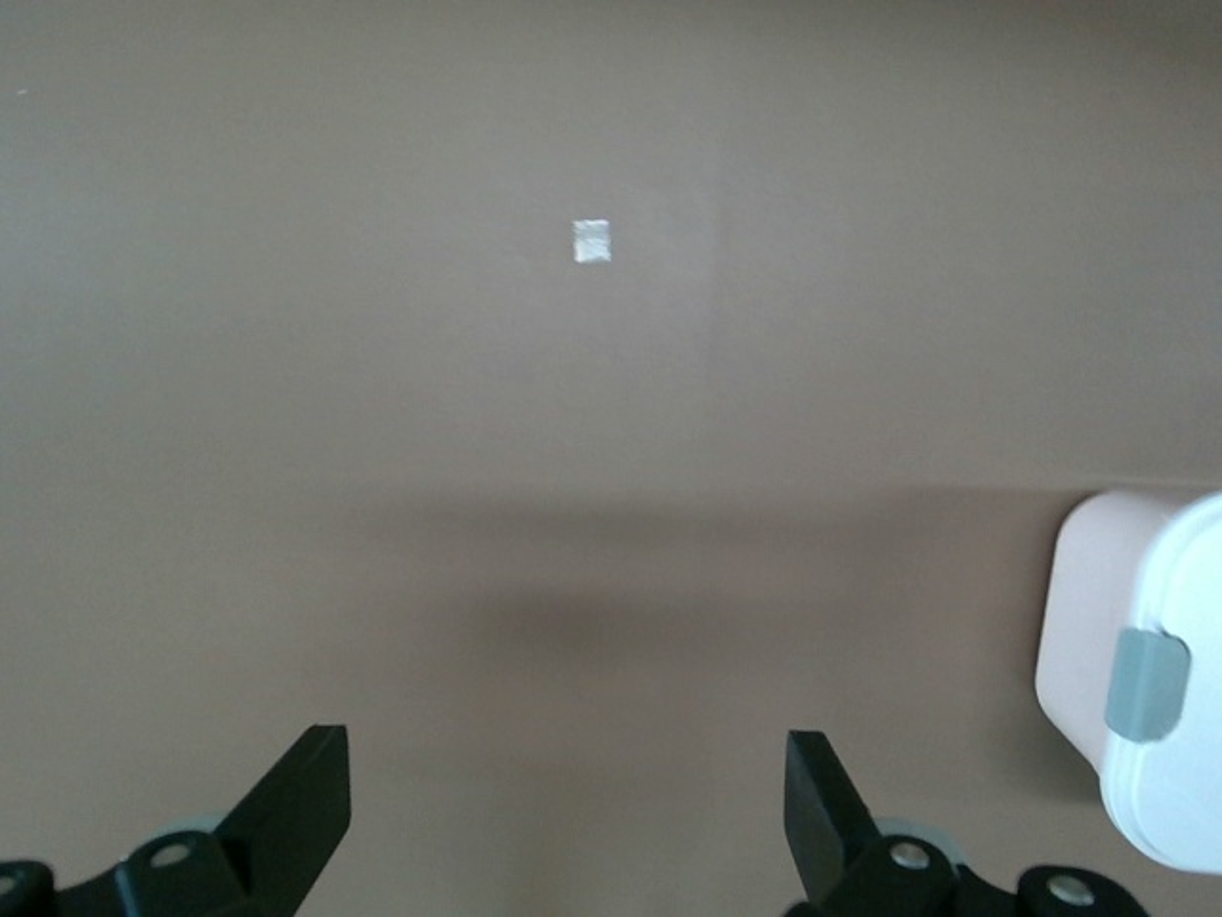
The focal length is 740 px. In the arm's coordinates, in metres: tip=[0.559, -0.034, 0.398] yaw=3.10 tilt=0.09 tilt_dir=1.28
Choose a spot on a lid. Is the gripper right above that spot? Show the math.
Lid: at (1159, 772)
Spot straight below the gripper: (614, 457)
Error right in the picture ≈ 0.325 m
Error up in the picture ≈ -0.173 m
Picture right, in the arm's axes = (cos(yaw), sin(yaw)) = (cos(3.10), sin(3.10)) = (-0.999, 0.042)
Picture up, in the arm's axes = (-sin(yaw), cos(yaw)) = (-0.042, -0.999)
Move = error right × picture right + error up × picture up = 0.325 × (-0.999, 0.042) + (-0.173) × (-0.042, -0.999) = (-0.317, 0.186) m
Goal = tip + move = (0.559, -0.034) + (-0.317, 0.186) = (0.242, 0.152) m
Length of the move = √((-0.317)² + 0.186²) = 0.368 m
Lined up (within 0.02 m)? 0.368 ≥ 0.02, so no
